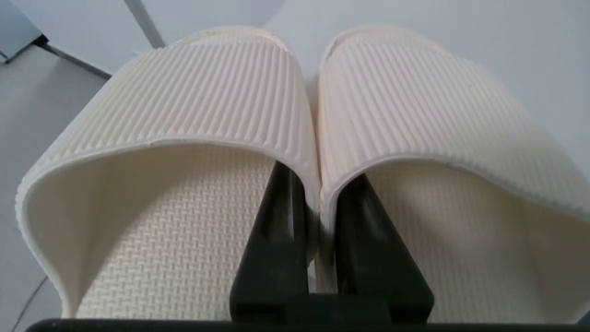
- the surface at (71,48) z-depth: 1.460 m
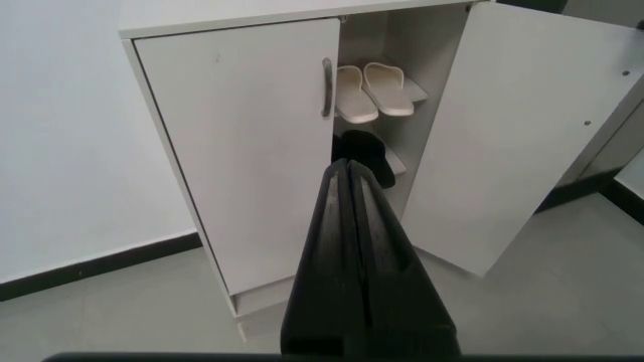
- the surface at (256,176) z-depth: 0.615 m
